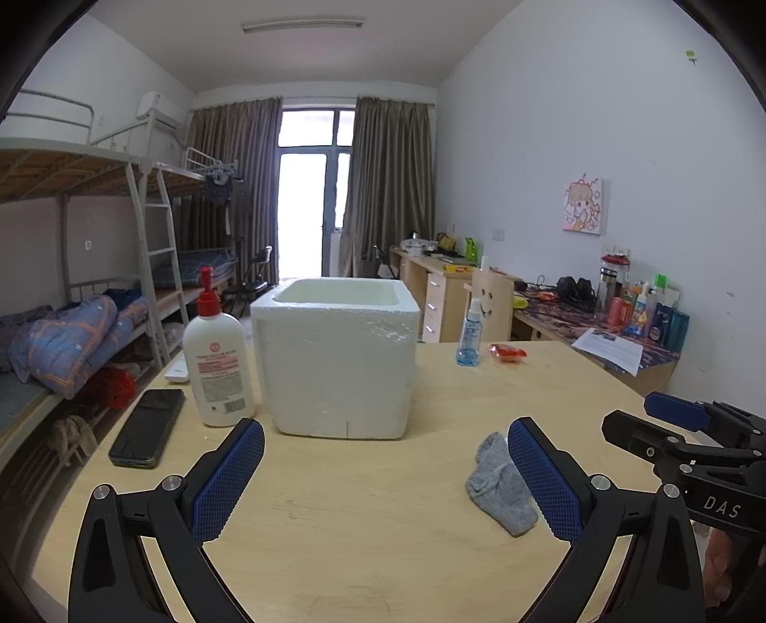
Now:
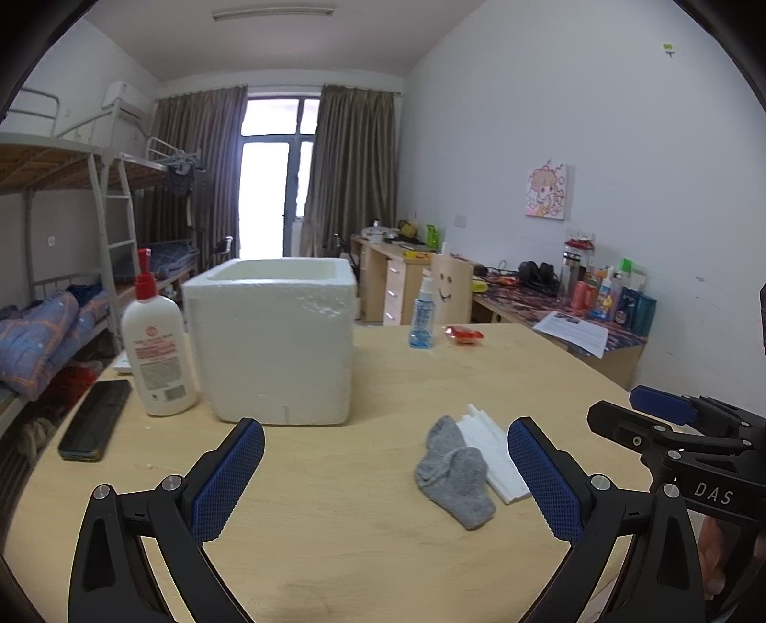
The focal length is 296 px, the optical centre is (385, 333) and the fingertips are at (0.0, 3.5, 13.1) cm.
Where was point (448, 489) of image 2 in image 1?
[497, 499]
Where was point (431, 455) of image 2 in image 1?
[482, 469]
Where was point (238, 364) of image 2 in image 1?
[304, 381]
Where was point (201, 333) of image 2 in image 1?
[267, 352]
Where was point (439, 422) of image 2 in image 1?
[489, 438]
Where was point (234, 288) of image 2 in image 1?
[304, 312]
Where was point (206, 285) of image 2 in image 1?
[274, 307]
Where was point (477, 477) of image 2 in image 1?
[523, 488]
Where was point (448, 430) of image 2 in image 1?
[498, 446]
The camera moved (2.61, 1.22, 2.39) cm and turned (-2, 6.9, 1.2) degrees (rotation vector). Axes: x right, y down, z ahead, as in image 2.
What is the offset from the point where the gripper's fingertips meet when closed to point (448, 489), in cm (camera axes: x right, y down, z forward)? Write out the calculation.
In image 1: (497, 499)
Lens distortion: too large to triangulate
Depth ≈ 23.2 cm
Right of the camera ≈ 5.6 cm
Down from the camera ≈ 13.7 cm
Offset = (right, down, depth) - fingertips = (5.6, 13.7, 23.2) - (0.0, 3.5, 13.1) = (5.6, 10.2, 10.1) cm
Is that point where the fingertips would close? no
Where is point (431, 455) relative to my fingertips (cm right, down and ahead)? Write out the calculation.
In image 1: (482, 469)
Lens distortion: too large to triangulate
Depth ≈ 27.4 cm
Right of the camera ≈ 4.6 cm
Down from the camera ≈ 12.1 cm
Offset = (right, down, depth) - fingertips = (4.6, 12.1, 27.4) - (0.0, 3.5, 13.1) = (4.6, 8.6, 14.3) cm
Is that point where the fingertips would close? no
